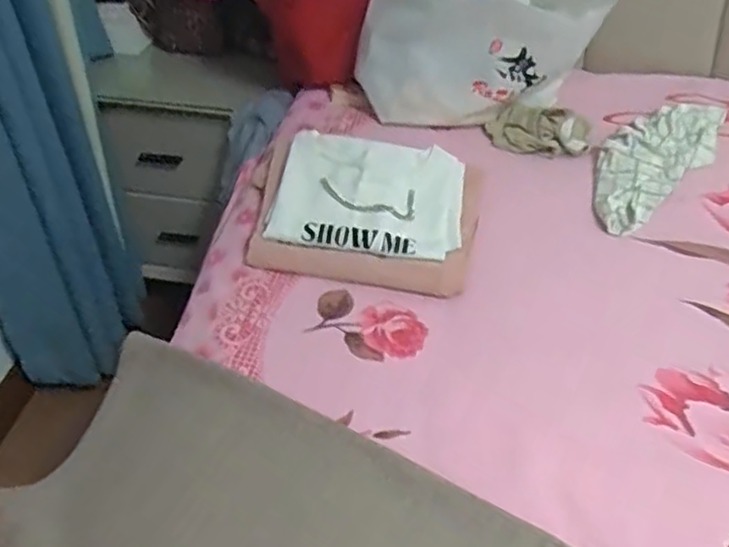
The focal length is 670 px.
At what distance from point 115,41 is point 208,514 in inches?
31.88

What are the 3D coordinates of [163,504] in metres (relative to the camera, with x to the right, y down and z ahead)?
(-0.167, 0.193, 0.573)

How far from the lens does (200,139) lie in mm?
1261

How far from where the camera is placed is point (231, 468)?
59.4 cm

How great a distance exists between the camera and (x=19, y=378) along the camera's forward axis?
1202 mm

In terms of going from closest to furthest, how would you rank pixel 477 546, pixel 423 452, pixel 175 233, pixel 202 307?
pixel 477 546, pixel 423 452, pixel 202 307, pixel 175 233

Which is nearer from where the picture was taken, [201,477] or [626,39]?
[201,477]

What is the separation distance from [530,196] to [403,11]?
292mm

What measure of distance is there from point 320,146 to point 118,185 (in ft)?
1.511

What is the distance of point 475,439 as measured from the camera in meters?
0.646

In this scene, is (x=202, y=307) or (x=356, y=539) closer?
(x=356, y=539)

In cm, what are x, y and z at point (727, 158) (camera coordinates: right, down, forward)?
(51.2, -16.2, 92.2)

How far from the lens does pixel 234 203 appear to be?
922mm

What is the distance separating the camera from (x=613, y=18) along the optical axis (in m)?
1.045

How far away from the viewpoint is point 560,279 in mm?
790

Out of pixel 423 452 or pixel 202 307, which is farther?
pixel 202 307

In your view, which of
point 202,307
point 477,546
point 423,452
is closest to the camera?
point 477,546

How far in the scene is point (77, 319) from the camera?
122.1cm

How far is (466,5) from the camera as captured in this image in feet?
2.701

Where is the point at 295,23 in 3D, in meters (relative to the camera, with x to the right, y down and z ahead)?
(-0.100, -0.362, 0.979)

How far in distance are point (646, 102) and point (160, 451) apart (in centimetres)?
87.8

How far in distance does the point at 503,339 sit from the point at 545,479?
6.46 inches

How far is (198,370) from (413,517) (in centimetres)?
23.9
